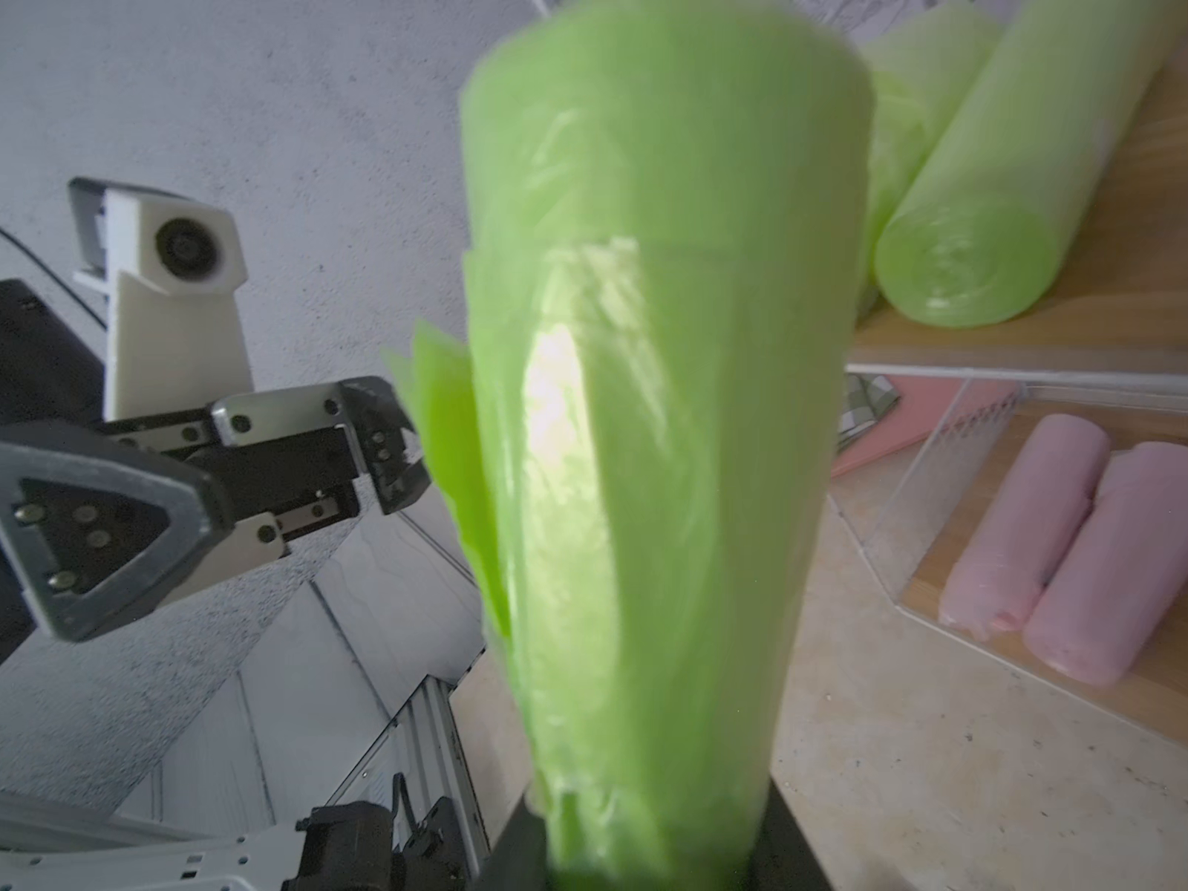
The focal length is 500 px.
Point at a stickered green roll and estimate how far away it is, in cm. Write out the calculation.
Pixel: (973, 243)
Edges: (961, 106), (1094, 188)
Size in the image = √((1094 - 961)² + (188 - 106)²) = 156 px
Real size ≈ 4.2 cm
Depth = focal length × real size / size in the image = 500 × 4.2 / 156 = 13.5 cm
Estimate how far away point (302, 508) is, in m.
0.220
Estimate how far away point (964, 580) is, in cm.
30.6
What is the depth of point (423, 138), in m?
0.558
